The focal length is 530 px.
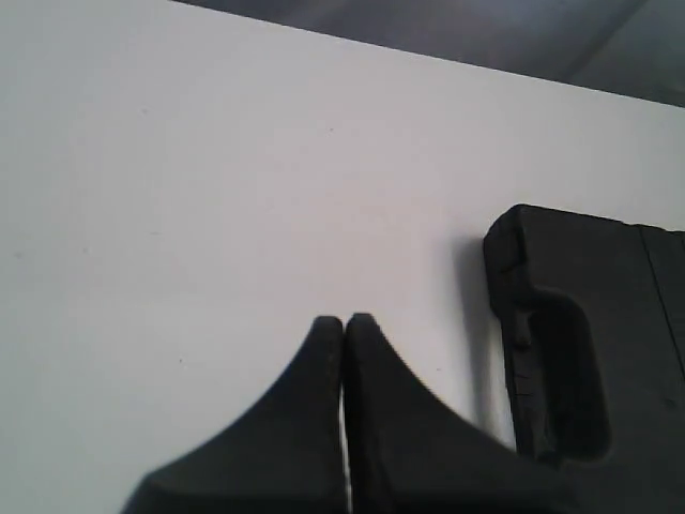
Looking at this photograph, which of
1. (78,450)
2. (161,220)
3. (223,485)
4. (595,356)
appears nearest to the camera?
(223,485)

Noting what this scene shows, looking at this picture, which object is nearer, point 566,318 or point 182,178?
point 566,318

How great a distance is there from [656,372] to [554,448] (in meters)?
0.092

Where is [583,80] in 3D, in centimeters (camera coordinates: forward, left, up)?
(82.9, -37.9, 23.7)

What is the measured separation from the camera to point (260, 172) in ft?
1.510

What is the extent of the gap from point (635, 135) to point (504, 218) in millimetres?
281

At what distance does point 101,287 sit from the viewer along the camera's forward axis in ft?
1.246

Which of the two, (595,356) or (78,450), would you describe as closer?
(78,450)

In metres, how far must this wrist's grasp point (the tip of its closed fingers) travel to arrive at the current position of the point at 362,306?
0.296

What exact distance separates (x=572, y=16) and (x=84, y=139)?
0.642 m

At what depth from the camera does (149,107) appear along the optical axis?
0.471 metres

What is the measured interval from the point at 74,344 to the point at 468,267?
308 mm

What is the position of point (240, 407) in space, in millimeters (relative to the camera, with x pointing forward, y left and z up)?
(357, 68, -117)

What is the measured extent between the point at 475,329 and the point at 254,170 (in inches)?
9.02

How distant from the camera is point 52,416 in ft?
1.091

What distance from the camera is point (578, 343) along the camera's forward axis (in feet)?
1.224

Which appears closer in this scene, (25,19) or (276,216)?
(276,216)

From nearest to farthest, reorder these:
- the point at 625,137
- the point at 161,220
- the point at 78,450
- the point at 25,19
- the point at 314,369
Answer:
the point at 314,369 → the point at 78,450 → the point at 161,220 → the point at 25,19 → the point at 625,137

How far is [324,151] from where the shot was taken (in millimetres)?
488

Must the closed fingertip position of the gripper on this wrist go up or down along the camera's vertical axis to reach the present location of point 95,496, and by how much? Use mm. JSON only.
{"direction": "down", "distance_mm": 124}

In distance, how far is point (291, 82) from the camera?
52.5 centimetres

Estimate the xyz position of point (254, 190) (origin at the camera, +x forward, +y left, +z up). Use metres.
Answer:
(0.449, 0.074, 0.037)

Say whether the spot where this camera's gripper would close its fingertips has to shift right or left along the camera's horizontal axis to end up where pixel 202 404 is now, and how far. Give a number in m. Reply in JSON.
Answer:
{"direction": "left", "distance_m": 0.094}

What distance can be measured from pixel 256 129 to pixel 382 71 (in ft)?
0.537

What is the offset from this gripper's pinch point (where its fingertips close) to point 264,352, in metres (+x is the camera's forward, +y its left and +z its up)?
(0.260, 0.056, -0.054)

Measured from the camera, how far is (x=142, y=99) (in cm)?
47.5

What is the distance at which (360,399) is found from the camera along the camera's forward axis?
0.086 metres
